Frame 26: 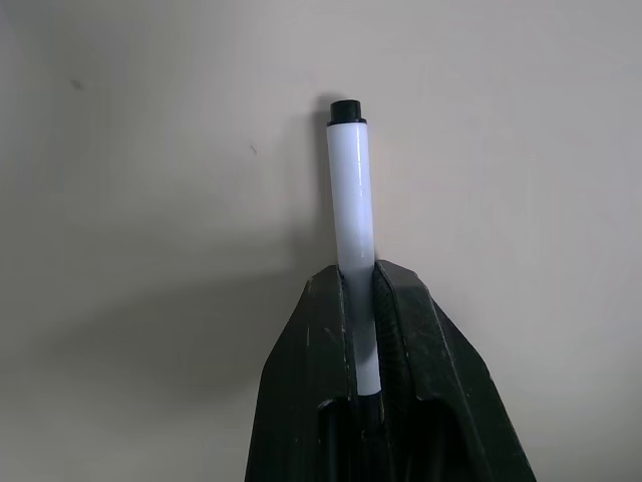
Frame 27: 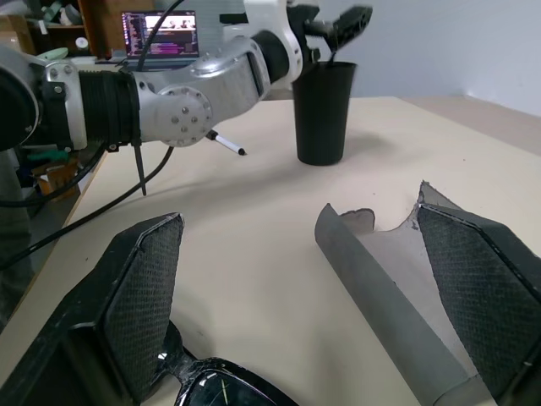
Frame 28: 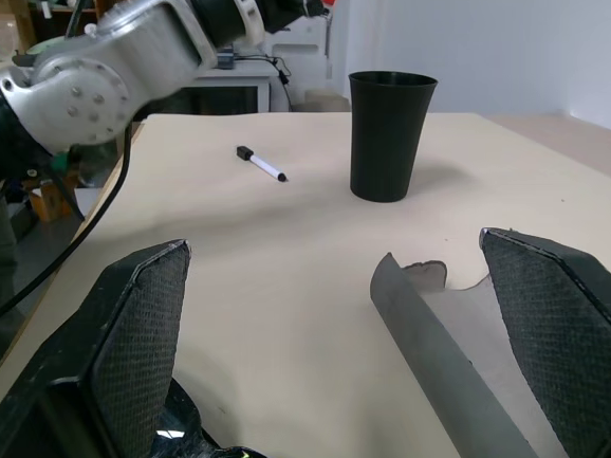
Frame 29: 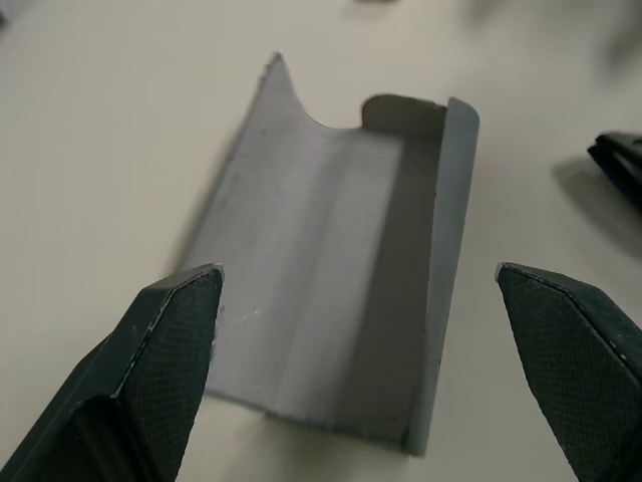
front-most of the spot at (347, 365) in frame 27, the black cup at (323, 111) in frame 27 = spot at (347, 365) in frame 27
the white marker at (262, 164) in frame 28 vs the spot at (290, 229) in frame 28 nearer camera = spot at (290, 229) in frame 28
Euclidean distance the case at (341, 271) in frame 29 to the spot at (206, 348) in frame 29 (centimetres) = 9.2
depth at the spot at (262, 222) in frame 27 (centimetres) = 30.6
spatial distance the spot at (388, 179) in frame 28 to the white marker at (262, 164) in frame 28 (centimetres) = 15.1
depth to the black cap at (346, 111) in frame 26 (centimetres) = 8.9
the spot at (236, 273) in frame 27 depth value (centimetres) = 24.8
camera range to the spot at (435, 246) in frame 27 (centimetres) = 9.2
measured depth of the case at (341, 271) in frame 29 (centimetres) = 17.2
